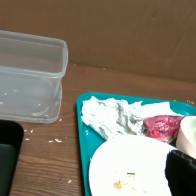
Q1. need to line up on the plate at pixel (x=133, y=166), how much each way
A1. right by 8.9 cm and down by 15.9 cm

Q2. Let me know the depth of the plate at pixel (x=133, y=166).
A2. 28.9 cm

